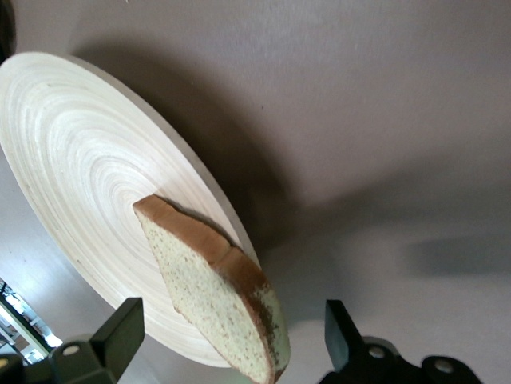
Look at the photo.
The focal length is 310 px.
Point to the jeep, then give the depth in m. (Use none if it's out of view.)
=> none
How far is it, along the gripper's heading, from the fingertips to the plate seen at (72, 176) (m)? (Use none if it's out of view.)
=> 0.137 meters
